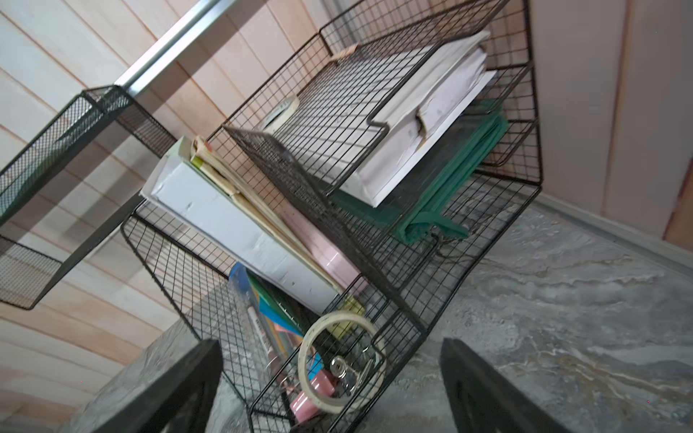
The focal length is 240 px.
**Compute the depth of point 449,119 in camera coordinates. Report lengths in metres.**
0.217 m

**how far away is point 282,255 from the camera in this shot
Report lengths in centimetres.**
28.4 cm

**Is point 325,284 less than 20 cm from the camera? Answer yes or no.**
No

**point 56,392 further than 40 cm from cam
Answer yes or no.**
Yes

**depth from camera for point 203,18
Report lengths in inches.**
15.3 in

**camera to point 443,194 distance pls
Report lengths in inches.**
9.1 in

